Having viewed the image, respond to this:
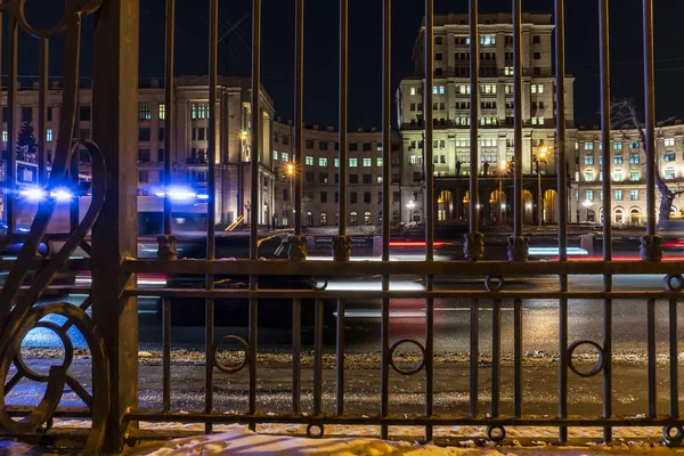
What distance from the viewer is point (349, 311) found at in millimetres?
11641

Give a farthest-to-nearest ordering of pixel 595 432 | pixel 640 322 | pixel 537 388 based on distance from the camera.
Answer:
pixel 640 322 > pixel 537 388 > pixel 595 432

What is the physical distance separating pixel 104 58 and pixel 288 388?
4.49 meters

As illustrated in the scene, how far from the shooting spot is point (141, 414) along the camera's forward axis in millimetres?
3215

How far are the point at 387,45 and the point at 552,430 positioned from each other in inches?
131

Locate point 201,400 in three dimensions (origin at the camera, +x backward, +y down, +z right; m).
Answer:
(-5.77, 2.07, -1.69)

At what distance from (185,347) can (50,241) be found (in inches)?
221

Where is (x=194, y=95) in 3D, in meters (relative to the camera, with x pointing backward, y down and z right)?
(-63.62, -17.56, -19.52)

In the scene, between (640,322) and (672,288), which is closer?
(672,288)

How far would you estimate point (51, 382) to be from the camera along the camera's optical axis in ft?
9.77

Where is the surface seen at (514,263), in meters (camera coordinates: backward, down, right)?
(-3.16, 0.24, 1.13)

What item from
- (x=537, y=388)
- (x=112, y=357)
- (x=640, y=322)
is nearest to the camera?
(x=112, y=357)

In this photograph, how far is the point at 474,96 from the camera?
11.3ft

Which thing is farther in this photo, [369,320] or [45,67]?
[369,320]

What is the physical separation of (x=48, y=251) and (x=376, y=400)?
389 centimetres

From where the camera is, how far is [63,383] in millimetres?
3023

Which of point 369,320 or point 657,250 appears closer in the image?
point 657,250

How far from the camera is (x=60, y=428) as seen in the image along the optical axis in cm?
349

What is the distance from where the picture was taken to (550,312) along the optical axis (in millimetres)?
11469

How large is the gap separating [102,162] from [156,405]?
3584mm

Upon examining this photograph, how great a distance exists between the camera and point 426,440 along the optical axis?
3.25 m

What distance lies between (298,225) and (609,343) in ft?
7.31

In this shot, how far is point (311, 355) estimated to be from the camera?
791 cm
